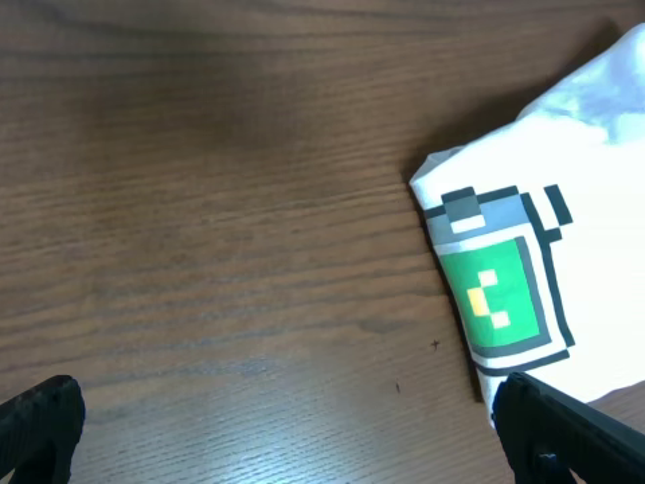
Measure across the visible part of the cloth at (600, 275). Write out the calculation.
True size ~ 19.4 cm
Edge pixels: (539, 97), (636, 380)
Size in pixels = sqrt((636 - 539)**2 + (380 - 97)**2) = 299 px
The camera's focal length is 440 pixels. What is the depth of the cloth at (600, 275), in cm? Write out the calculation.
Depth = focal length * true size / size in pixels = 440 * 19.4 / 299 = 28.5 cm
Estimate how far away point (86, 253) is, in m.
0.249
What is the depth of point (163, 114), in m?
0.266
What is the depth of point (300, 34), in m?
0.291
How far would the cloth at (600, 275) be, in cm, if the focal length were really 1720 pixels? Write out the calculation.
Depth = focal length * true size / size in pixels = 1720 * 19.4 / 299 = 111.6 cm
